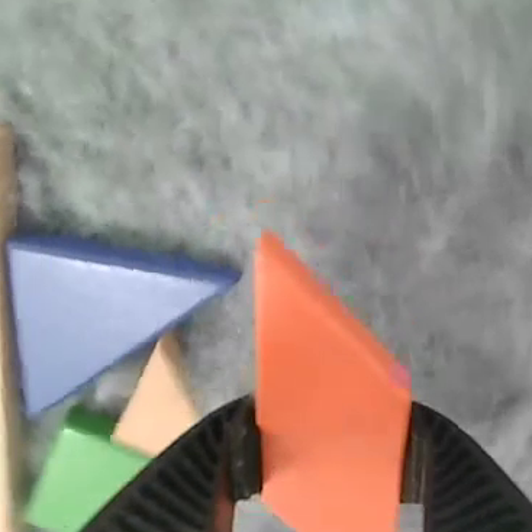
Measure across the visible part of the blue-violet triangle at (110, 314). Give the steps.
Real size ≈ 4.2 cm
Opposite edges: (16, 326), (200, 304)
Size in the image = sqrt((200 - 16)^2 + (326 - 304)^2) = 185 px
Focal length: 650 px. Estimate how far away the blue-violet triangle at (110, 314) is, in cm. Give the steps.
Depth = focal length * real size / size in the image = 650 * 4.2 / 185 = 14.8 cm
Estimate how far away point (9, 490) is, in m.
0.17
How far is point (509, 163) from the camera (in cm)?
13.3
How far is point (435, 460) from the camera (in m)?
0.11
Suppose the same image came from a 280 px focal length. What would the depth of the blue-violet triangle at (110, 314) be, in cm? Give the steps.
Depth = focal length * real size / size in the image = 280 * 4.2 / 185 = 6.4 cm
